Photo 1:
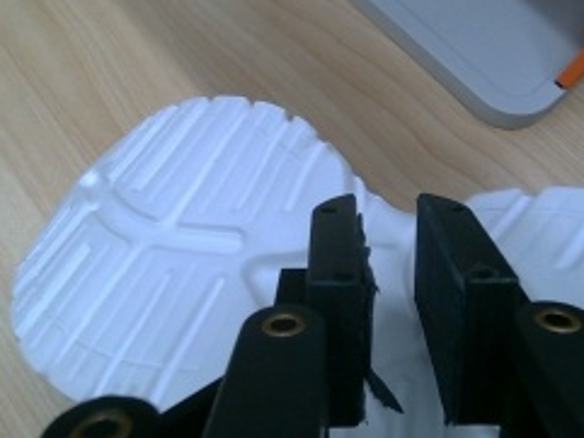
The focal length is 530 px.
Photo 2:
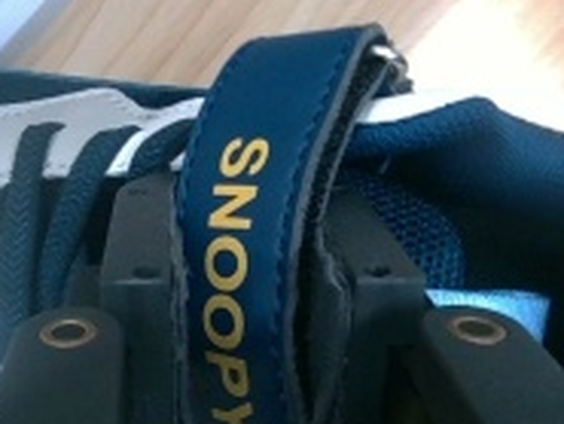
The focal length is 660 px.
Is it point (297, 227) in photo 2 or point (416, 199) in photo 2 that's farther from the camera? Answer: Point (416, 199) in photo 2
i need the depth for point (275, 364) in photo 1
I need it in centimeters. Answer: 6.4 centimeters
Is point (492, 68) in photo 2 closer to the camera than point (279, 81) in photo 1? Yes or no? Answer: Yes
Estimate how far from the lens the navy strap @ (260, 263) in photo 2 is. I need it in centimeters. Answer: 8.2 centimeters
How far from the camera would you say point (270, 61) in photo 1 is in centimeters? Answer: 24.6 centimeters
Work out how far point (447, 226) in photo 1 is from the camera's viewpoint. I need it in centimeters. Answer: 8.9 centimeters
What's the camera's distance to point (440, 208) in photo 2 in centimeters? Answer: 11.3 centimeters
